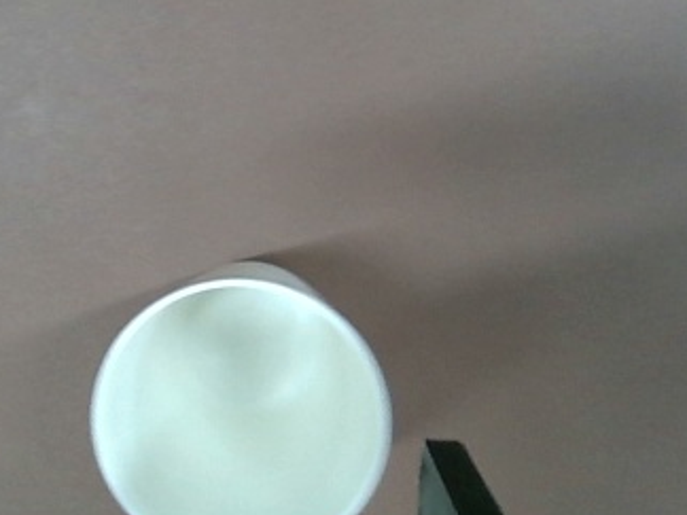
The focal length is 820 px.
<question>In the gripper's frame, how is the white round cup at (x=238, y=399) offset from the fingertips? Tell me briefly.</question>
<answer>It's 0.013m right, 0.026m down and 0.118m forward.</answer>
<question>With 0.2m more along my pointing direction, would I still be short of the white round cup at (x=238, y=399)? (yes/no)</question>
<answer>No.</answer>
